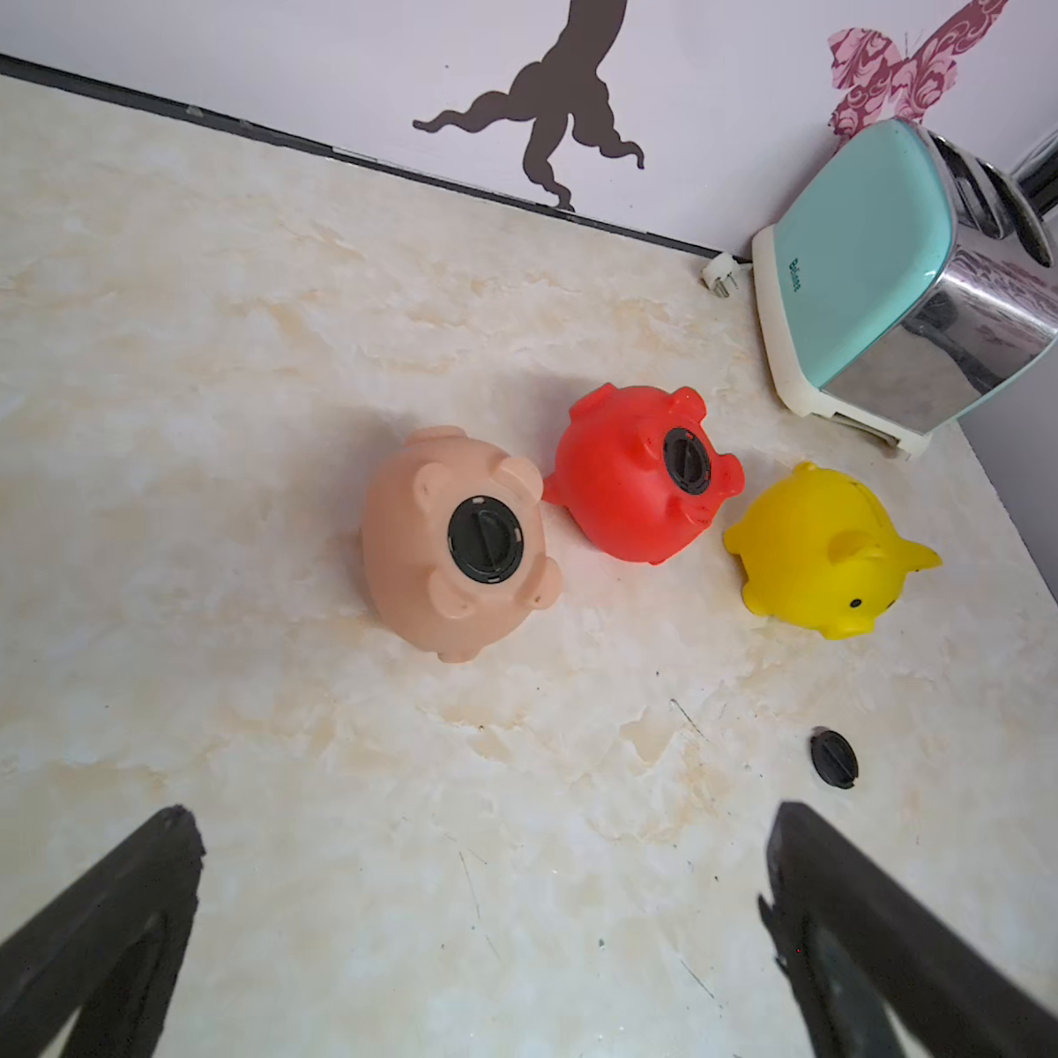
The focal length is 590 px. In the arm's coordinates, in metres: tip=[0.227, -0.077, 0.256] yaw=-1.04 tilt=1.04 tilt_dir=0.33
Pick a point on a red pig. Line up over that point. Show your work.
Red pig: at (633, 476)
Going straight down, the gripper lands at: (321, 868)
Offset right in the picture: about 0.157 m
Offset up in the picture: about 0.198 m
Picture right, in the arm's axes = (cos(yaw), sin(yaw)) = (cos(-1.04), sin(-1.04)) = (0.506, -0.862)
Picture up, in the arm's axes = (-sin(yaw), cos(yaw)) = (0.862, 0.506)
Move = offset right * picture right + offset up * picture up = 0.157 * (0.506, -0.862) + 0.198 * (0.862, 0.506) = (0.250, -0.035) m
Target = tip + move = (0.227, -0.077) + (0.250, -0.035) = (0.477, -0.112) m
Length of the move = sqrt(0.250^2 + (-0.035)^2) = 0.252 m
Lined up already (within 0.02 m)? 0.252 >= 0.02, so no
